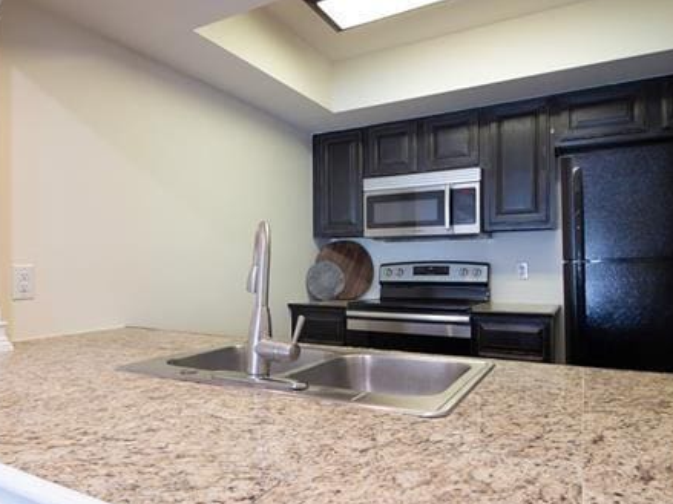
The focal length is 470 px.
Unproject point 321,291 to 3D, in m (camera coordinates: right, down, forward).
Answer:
(-0.12, 0.29, 3.40)

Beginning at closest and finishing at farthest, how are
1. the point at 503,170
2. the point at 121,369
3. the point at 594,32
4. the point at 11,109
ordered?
the point at 121,369
the point at 11,109
the point at 594,32
the point at 503,170

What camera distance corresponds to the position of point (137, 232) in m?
2.12

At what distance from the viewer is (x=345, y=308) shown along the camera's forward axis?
2993 millimetres

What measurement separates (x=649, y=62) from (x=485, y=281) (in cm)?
139

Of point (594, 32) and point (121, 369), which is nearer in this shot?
point (121, 369)

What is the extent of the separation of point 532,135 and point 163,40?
207cm

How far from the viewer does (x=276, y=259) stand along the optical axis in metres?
3.18

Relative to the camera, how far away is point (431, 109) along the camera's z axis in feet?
10.0

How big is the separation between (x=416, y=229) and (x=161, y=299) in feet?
5.45

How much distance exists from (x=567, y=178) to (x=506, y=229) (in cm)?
77

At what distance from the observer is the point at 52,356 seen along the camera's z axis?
1362 mm

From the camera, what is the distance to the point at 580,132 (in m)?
2.76

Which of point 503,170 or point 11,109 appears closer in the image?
point 11,109

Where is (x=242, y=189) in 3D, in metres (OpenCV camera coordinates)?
(-0.57, -0.37, 2.83)

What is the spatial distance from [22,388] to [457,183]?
101 inches

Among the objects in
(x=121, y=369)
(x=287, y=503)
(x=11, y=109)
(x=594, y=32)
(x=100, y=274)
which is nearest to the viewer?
(x=287, y=503)

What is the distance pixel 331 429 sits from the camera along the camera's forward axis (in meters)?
0.77

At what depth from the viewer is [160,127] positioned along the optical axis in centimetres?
226

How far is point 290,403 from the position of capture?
918 mm

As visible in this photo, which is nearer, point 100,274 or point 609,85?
point 100,274

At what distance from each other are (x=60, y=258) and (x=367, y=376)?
1.28m

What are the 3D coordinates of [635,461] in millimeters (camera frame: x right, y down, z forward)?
(395, 281, 653)
